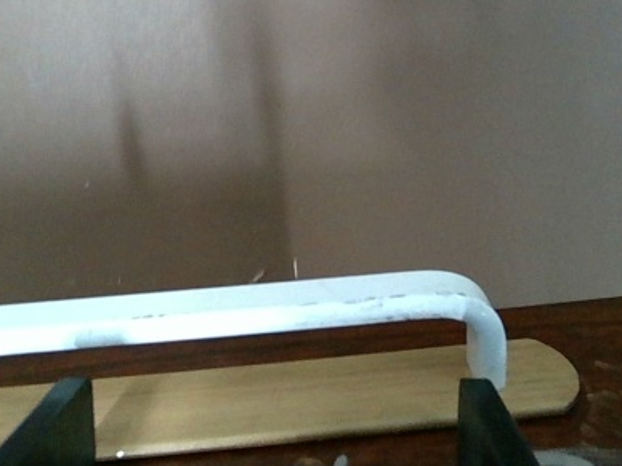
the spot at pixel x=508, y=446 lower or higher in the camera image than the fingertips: lower
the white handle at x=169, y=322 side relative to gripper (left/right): left
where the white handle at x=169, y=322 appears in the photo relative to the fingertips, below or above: above
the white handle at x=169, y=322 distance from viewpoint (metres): 0.158
